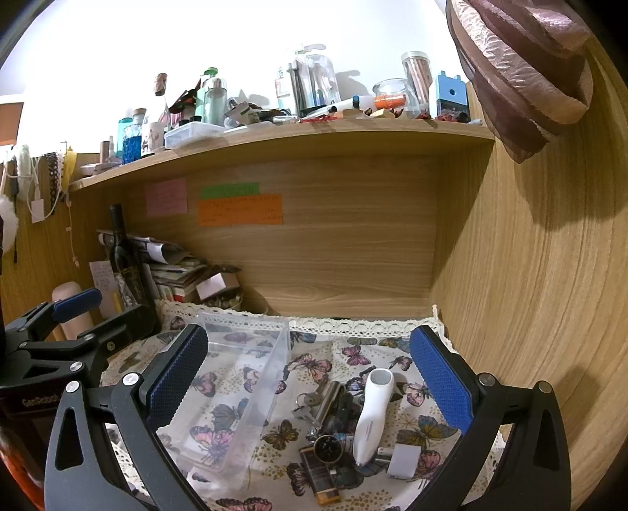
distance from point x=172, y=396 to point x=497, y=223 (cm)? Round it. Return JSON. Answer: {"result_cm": 32}
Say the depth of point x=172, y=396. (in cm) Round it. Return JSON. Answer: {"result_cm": 7}
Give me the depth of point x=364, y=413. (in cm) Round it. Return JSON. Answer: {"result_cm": 25}
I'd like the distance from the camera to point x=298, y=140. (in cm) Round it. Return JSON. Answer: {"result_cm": 27}
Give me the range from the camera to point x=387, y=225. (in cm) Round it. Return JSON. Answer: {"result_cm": 46}
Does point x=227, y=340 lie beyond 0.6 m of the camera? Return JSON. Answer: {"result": false}
